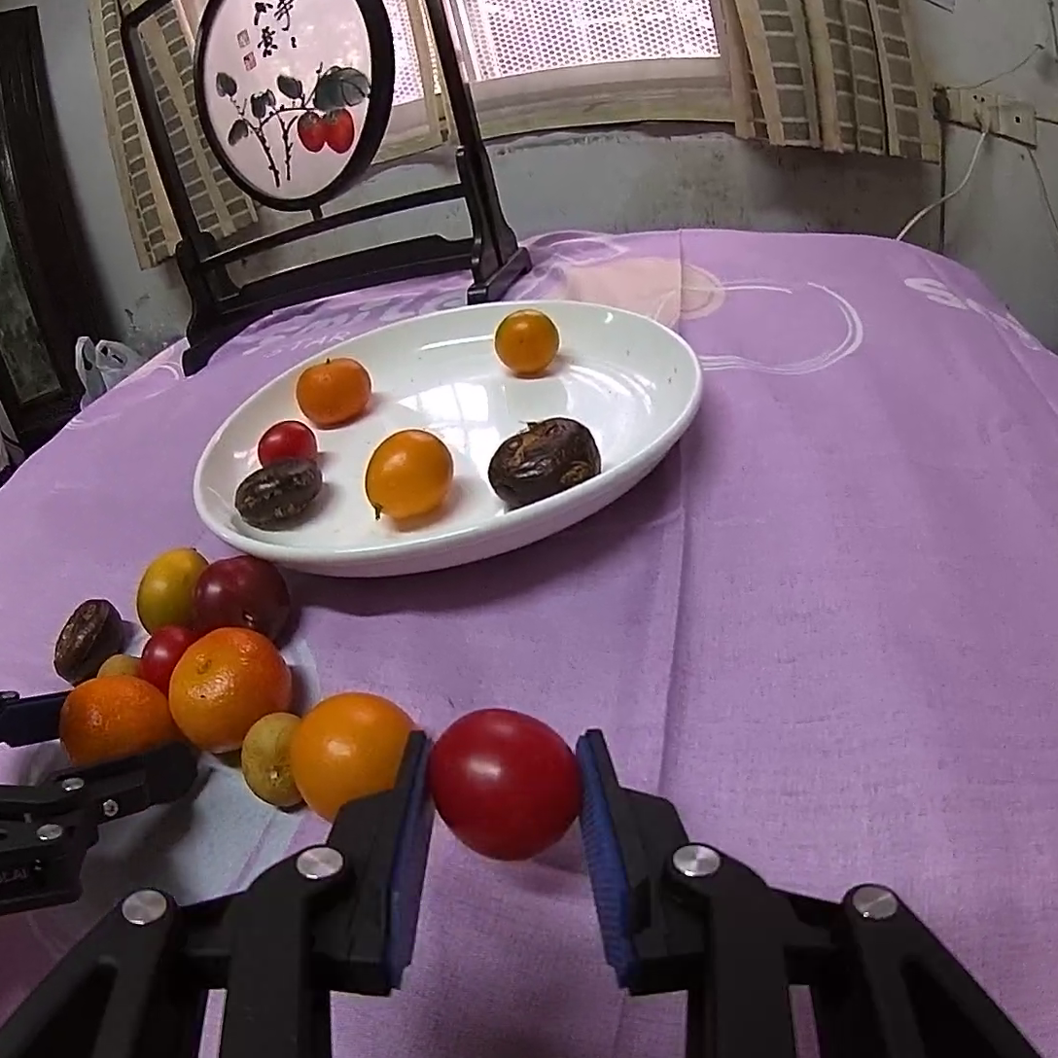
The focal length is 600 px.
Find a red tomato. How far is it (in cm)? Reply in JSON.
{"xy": [504, 781], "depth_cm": 10.0}
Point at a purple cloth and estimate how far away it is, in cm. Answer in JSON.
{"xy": [908, 627], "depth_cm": 16.0}
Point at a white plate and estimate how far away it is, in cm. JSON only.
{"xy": [627, 377], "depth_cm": 29.8}
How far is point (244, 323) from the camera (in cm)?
60.4
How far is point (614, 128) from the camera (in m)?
0.795
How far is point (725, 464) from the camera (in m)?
0.235
